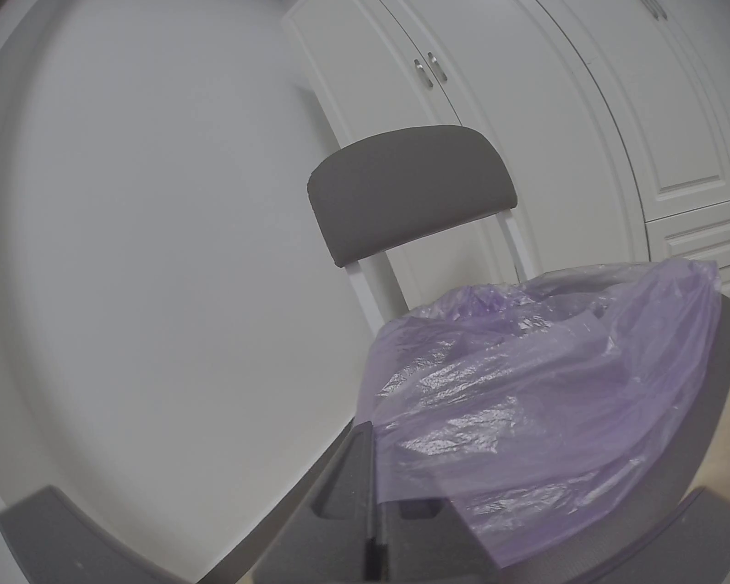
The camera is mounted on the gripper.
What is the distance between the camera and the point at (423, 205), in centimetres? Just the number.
37.6
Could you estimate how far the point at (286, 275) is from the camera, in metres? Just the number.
0.760
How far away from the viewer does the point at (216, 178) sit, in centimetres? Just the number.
63.4
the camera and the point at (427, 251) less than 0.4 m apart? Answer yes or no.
no
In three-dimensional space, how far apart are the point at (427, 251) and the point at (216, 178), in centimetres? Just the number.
71.1
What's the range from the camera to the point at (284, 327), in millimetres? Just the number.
710
